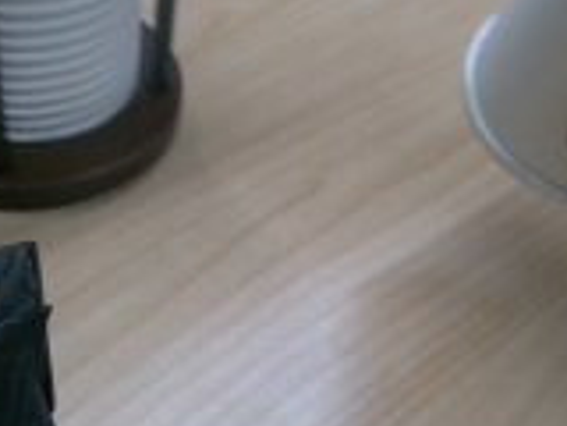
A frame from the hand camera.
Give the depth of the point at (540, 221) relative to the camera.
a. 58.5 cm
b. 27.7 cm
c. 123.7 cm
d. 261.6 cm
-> b. 27.7 cm
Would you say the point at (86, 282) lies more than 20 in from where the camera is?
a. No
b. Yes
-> a. No
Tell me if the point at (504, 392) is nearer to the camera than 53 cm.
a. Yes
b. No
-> a. Yes
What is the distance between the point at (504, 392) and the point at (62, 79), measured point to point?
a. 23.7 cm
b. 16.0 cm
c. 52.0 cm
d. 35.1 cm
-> b. 16.0 cm
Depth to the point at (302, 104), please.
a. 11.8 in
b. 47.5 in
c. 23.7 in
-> a. 11.8 in
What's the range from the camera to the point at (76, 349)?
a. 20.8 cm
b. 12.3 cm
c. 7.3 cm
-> a. 20.8 cm
